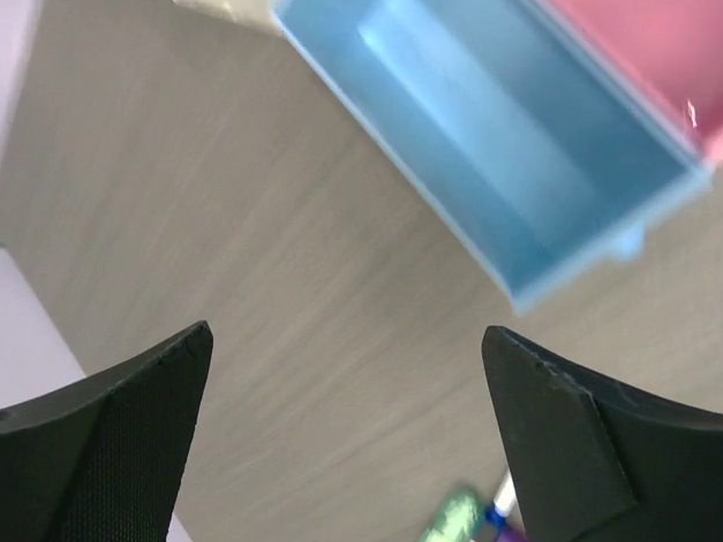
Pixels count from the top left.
Depth estimate for the spot at pixel 149,105, please. Roughly is fine.

14 inches

With the spot at pixel 581,300 as zero, what's the depth of the spot at pixel 210,36? Roughly is fine.

3 inches

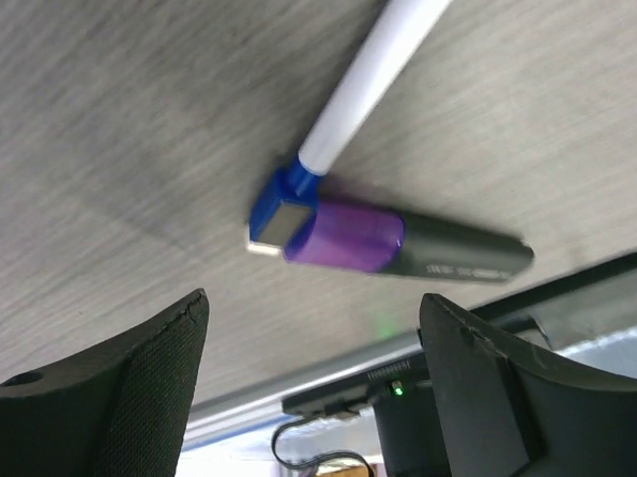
Depth estimate for the spot at pixel 177,8, please. Roughly is fine.

3 inches

With the spot at pixel 21,57 as zero, what's the depth of the spot at pixel 407,307? Roughly is fine.

5 inches

